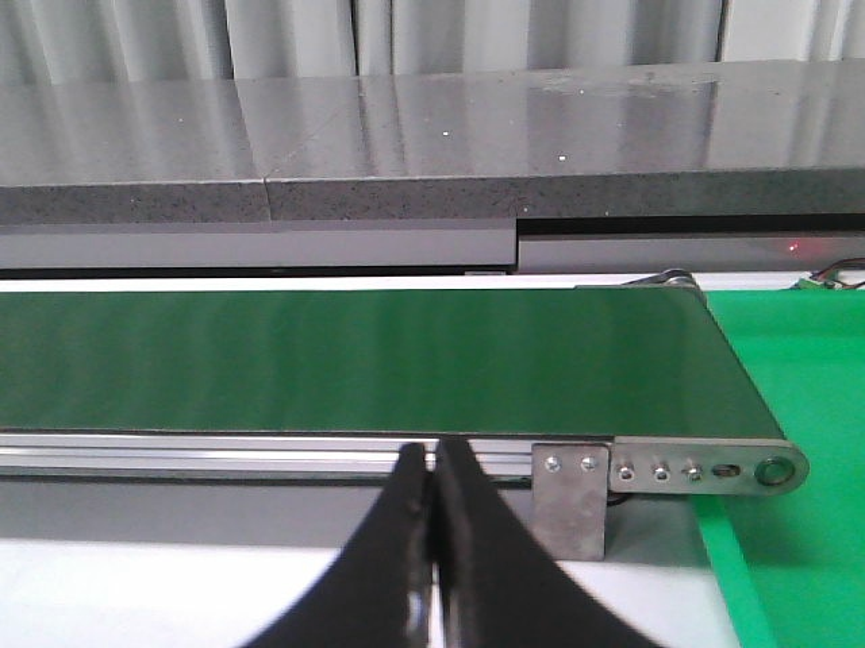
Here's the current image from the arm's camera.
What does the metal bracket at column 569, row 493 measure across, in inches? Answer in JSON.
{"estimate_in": 1.3}

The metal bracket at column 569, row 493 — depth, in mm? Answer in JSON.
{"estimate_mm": 309}

